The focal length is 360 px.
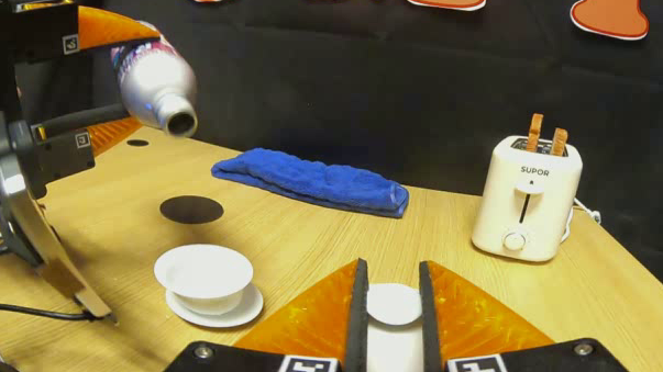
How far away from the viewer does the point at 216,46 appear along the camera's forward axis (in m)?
0.708

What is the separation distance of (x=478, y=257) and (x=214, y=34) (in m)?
0.727

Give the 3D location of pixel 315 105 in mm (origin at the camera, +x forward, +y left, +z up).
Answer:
(665, 34, 175)

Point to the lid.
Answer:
(394,305)

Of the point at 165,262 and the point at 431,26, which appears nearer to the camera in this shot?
the point at 165,262

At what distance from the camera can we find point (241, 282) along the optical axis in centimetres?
27.0

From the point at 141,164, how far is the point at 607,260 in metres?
0.830

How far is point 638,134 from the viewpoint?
41.0 cm

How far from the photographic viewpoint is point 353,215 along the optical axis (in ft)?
1.837

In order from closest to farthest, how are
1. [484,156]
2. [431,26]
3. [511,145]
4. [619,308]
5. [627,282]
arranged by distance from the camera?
[619,308] → [627,282] → [511,145] → [431,26] → [484,156]

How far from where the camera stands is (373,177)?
65.4cm

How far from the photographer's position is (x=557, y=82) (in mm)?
447

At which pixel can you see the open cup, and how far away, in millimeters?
[205,275], 279 millimeters

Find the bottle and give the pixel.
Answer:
[155,86]

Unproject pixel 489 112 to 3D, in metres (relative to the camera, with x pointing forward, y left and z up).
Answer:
(0.528, -0.264, 0.133)

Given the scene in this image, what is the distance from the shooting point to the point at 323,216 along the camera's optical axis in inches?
21.68

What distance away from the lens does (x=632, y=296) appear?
0.278 metres

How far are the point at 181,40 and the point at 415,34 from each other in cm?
57.8

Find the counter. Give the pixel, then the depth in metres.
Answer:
[628,300], 0.275 metres

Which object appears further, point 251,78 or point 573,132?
point 251,78

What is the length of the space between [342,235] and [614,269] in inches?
14.95
